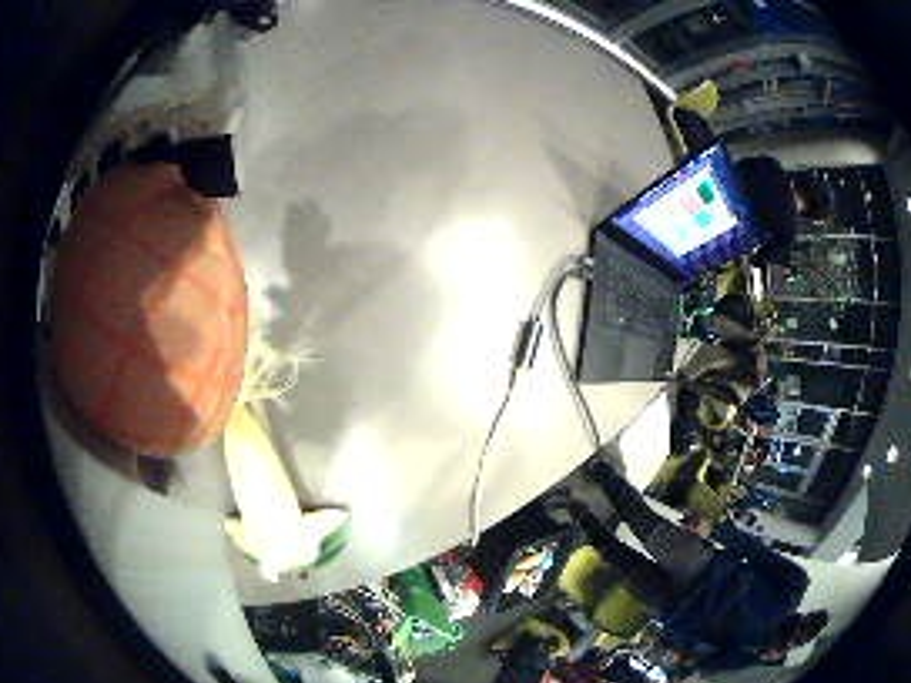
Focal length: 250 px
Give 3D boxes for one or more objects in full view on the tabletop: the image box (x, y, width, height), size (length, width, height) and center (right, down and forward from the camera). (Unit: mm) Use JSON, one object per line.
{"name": "white cable", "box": [469, 258, 107, 288], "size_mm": [437, 55, 16], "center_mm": [77, 81, 311]}

